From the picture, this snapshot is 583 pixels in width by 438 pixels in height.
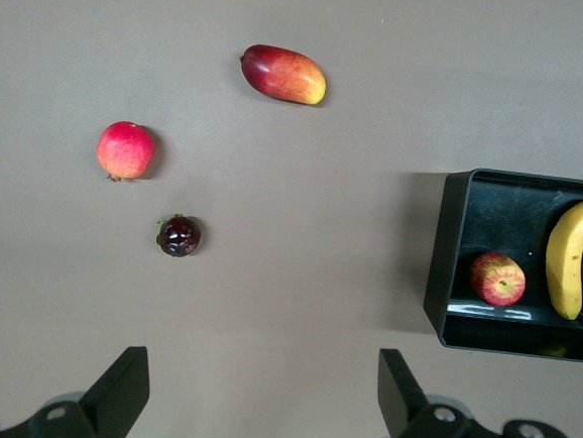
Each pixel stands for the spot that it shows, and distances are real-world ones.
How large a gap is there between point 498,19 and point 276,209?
41.8cm

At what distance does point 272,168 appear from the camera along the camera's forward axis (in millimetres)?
591

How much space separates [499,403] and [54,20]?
0.914 metres

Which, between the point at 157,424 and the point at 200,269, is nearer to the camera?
the point at 200,269

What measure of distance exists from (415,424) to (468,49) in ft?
1.935

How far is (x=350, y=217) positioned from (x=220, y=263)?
0.708 ft

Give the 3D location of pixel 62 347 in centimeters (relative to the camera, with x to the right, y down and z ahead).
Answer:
(-38.3, 21.4, 64.1)

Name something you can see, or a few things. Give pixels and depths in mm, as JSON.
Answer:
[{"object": "pinkish-red fruit", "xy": [126, 149], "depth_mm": 523}, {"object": "banana", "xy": [570, 256], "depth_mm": 564}, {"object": "apple", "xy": [496, 280], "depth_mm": 545}, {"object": "dark fruit", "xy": [179, 235], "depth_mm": 561}, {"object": "mango-shaped fruit", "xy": [282, 74], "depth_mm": 515}, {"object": "table", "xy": [262, 399], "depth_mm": 651}]

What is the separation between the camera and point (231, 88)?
0.574 metres

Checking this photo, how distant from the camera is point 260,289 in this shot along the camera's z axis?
0.621 meters

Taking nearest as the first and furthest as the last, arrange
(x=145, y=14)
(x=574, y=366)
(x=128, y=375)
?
(x=128, y=375), (x=145, y=14), (x=574, y=366)

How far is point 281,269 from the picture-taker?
616 millimetres

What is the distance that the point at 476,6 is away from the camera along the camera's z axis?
0.552 m

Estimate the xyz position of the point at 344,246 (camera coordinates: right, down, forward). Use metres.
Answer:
(0.082, 0.043, 0.609)

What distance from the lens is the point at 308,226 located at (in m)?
0.605

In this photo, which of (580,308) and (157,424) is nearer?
(580,308)

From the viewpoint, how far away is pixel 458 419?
10.3 cm

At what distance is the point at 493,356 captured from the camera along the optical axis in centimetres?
63.4
